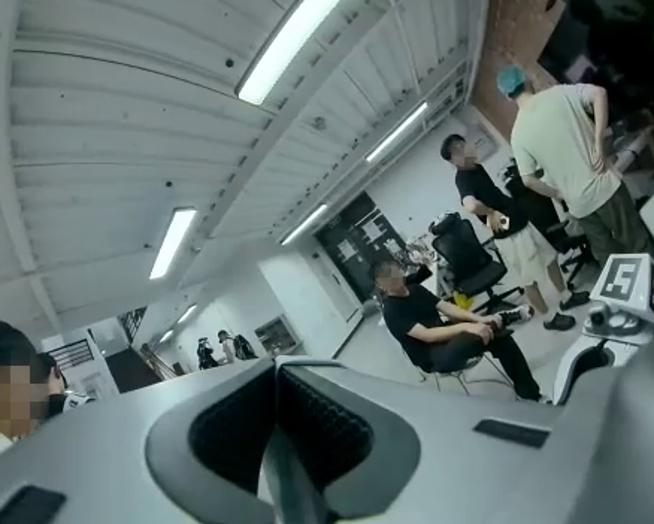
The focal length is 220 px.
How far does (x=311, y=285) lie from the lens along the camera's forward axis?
16.252 ft

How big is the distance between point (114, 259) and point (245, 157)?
190.0cm

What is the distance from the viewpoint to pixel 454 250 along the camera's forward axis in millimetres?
2596

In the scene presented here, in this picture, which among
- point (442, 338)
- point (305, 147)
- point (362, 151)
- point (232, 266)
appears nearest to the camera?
point (442, 338)

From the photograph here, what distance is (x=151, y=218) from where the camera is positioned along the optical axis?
72.19 inches

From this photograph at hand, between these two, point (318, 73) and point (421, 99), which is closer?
point (318, 73)

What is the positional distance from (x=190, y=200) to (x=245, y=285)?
2564 millimetres

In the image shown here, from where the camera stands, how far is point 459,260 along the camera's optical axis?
2.58 meters

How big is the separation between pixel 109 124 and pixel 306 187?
3037mm

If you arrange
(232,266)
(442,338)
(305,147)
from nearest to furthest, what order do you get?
(442,338), (305,147), (232,266)

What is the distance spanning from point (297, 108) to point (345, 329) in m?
4.43

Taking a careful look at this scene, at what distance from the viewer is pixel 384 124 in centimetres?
318.9

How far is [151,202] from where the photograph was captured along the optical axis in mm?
1660

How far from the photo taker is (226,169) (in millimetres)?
2021

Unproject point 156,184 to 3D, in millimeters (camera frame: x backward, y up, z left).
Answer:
(-1532, 683, 1466)

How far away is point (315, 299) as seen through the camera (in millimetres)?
4836

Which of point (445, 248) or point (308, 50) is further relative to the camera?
point (445, 248)

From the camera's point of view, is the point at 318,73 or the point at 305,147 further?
the point at 305,147

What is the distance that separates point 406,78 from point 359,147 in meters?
1.25

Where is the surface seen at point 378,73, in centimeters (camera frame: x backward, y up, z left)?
(-215.1, 213.4, -69.1)

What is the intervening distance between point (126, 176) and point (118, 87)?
75.2 cm

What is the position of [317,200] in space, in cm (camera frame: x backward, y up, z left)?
(-397.1, 110.1, 15.7)

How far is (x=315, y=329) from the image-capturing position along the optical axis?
14.233 feet
